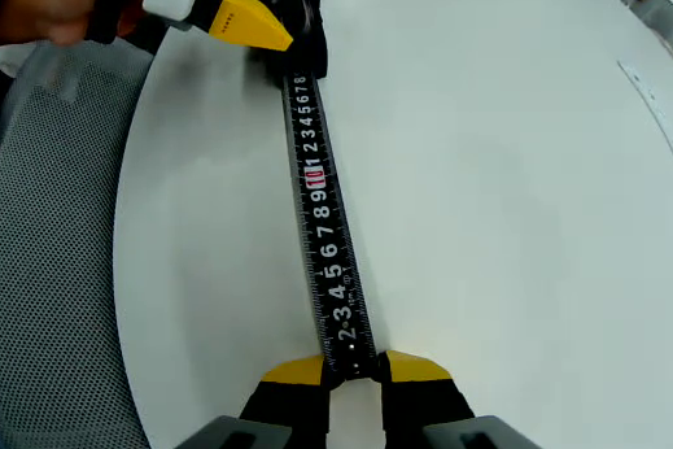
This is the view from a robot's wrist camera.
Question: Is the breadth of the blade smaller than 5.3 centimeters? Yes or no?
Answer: Yes.

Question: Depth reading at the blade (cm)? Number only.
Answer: 12.8

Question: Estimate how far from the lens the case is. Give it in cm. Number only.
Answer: 11.7

